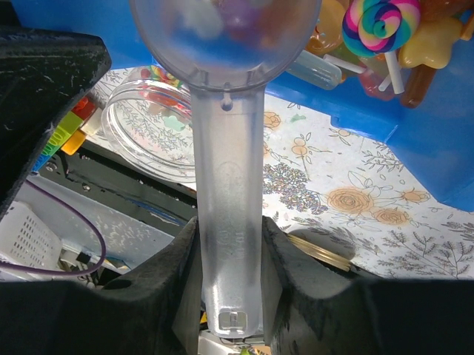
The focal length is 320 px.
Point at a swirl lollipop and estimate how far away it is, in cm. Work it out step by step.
Position in the image: (380, 24)
Edge pixels: (342, 31), (401, 45)
Apparent size = sqrt((401 - 342)**2 + (45 - 31)**2) = 61 px
Actual size ~ 2.2 cm
Depth = focal length * actual size / apparent size = 320 * 2.2 / 61 = 11.5 cm
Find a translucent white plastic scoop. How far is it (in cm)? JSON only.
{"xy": [225, 44], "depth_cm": 8.8}
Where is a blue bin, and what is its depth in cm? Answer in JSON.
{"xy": [467, 140], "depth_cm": 10.8}
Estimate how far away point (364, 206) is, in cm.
30.2
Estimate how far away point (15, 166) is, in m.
0.102
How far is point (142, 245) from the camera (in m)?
0.605
